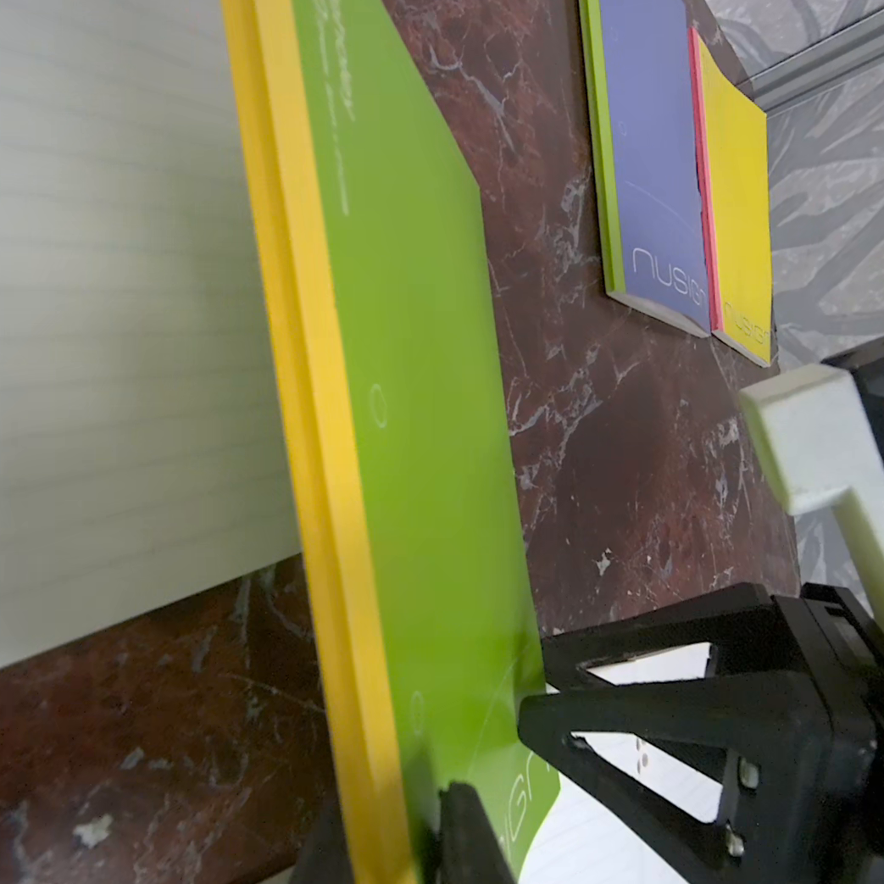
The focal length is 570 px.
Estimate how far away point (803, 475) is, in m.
0.138
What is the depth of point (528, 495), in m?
0.222
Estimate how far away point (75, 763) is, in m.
0.106
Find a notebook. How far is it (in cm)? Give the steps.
Position in the image: (732, 128)
Opposite edges: (727, 79), (746, 355)
Apparent size = sqrt((746 - 727)**2 + (355 - 79)**2) = 277 px
Real size ~ 20.9 cm
Depth = focal length * real size / apparent size = 570 * 20.9 / 277 = 43.0 cm
